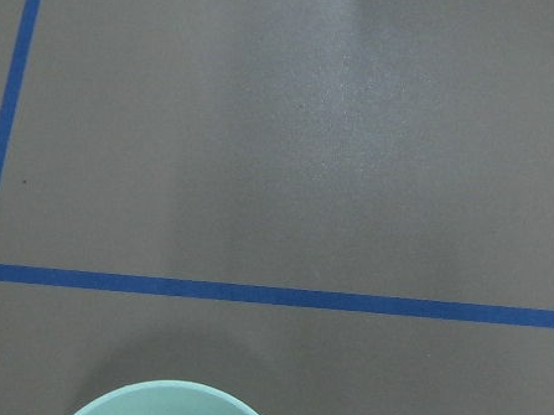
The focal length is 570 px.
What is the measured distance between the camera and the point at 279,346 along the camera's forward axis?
0.324 metres

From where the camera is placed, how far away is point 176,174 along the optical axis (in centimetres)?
35.4

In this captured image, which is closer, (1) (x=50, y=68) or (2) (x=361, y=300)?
(2) (x=361, y=300)

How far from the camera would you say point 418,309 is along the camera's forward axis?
32.5 cm

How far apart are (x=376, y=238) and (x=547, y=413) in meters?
0.136

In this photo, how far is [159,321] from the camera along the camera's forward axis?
33.2 centimetres

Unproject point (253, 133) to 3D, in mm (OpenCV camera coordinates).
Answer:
(-14, -46, 358)

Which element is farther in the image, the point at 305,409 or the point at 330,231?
the point at 330,231

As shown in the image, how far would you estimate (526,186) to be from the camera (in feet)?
1.113

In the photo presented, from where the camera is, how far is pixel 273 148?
1.165 ft

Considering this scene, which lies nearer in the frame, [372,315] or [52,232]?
[372,315]

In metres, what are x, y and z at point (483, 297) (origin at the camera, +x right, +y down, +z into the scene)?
(0.120, 0.052, 0.324)

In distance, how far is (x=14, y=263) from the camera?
34.6 centimetres

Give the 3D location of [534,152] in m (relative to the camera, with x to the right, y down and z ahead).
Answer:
(0.157, -0.033, 0.344)

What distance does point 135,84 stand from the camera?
1.218 ft

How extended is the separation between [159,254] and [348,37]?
0.182 meters

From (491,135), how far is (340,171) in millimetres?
96

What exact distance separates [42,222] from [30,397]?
0.102 meters

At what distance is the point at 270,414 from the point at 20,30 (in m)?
0.292

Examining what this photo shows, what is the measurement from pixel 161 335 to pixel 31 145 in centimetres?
14.5

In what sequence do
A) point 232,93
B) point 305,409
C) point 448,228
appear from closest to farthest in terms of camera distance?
point 305,409 → point 448,228 → point 232,93

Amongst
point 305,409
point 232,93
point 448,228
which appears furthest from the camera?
point 232,93

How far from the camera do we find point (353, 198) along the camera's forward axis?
0.344m
